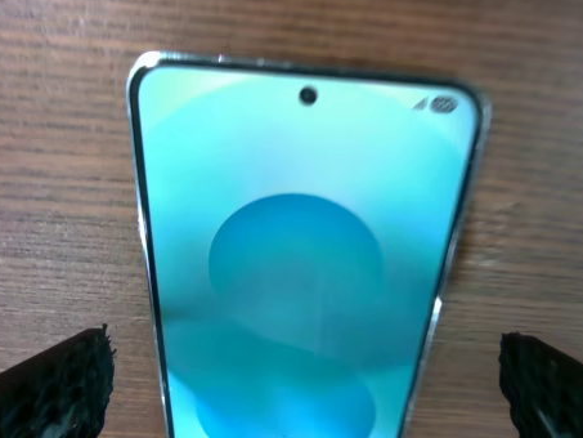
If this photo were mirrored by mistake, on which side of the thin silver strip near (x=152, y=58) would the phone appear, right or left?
Left
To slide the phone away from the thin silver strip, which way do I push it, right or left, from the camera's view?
Right
